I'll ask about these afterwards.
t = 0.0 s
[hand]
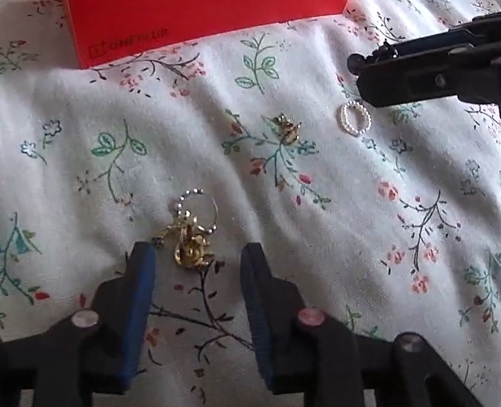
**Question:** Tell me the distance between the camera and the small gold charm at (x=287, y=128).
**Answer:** 6.0 in from the camera.

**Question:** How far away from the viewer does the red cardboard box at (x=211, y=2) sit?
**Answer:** About 5.8 in from the camera.

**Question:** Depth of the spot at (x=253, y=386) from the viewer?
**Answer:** 4.1 in from the camera.

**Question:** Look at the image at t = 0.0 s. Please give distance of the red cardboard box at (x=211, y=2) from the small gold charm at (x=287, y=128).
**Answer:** ~2.9 in

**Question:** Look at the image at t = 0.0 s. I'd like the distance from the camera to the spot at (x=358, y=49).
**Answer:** The spot at (x=358, y=49) sits about 7.4 in away.

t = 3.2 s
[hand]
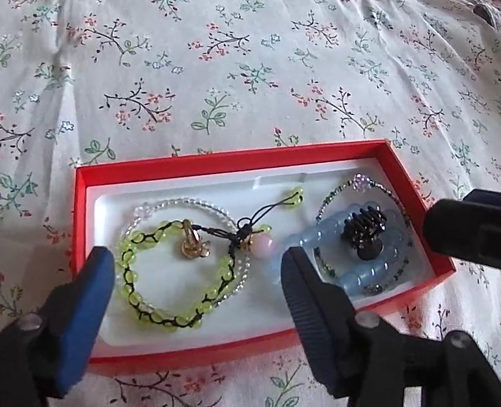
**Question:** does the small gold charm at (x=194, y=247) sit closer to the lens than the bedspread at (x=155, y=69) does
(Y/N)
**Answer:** Y

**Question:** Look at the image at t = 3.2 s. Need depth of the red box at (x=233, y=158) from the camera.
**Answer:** The depth is 6.7 in.

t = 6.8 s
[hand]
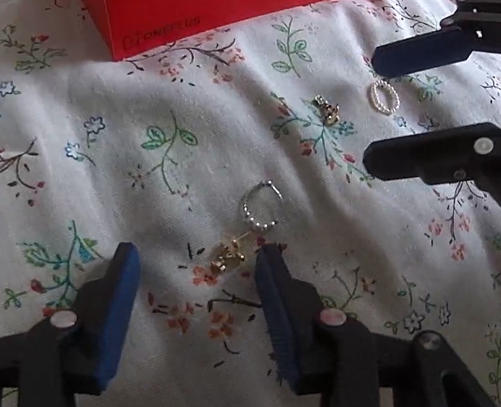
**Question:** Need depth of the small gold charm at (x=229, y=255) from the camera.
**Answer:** Looks like 4.8 in.

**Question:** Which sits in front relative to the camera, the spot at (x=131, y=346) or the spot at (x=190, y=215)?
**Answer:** The spot at (x=131, y=346) is nearer.

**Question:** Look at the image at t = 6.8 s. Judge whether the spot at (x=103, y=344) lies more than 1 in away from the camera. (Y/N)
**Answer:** Y

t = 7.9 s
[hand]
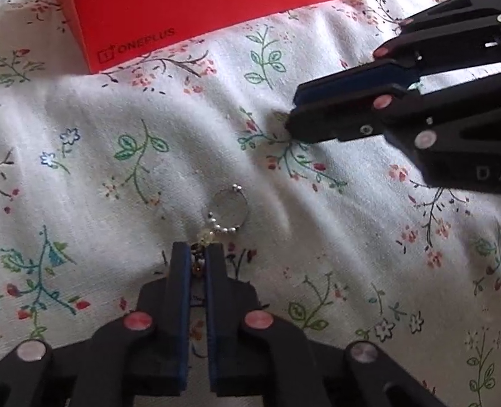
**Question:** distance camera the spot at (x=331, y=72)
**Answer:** The depth is 6.9 in.

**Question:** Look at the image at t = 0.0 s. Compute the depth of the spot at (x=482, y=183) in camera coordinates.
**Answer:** The camera is 6.2 in from the spot at (x=482, y=183).

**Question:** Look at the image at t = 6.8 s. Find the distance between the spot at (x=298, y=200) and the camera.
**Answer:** 5.3 in.

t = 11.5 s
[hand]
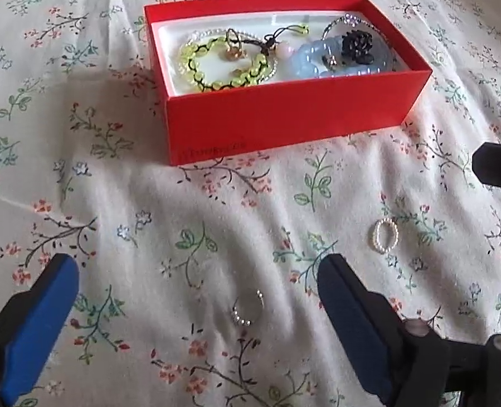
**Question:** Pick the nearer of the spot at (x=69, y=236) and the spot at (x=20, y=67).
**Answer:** The spot at (x=69, y=236) is closer to the camera.

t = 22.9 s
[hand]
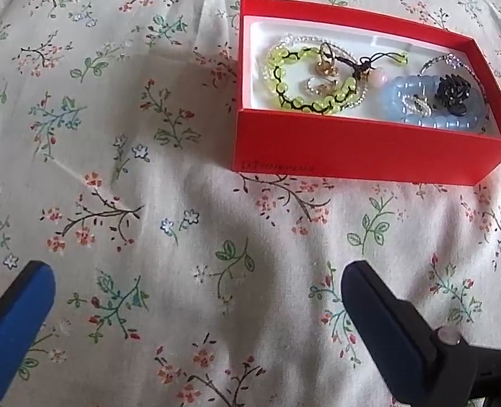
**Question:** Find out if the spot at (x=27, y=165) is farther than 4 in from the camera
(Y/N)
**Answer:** Y

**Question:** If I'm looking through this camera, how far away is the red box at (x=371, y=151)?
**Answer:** It's 6.8 in away.

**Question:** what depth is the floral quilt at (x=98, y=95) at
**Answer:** Approximately 7.9 in.

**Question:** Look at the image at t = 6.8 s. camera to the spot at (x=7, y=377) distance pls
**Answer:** Approximately 2.3 in.

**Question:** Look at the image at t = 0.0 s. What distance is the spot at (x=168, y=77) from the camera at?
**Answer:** Looks like 5.7 in.

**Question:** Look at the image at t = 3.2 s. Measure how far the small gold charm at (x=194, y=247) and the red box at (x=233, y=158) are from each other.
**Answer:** Estimated: 1.9 in.

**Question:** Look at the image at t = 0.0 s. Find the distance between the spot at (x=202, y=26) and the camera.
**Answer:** 6.2 in from the camera.

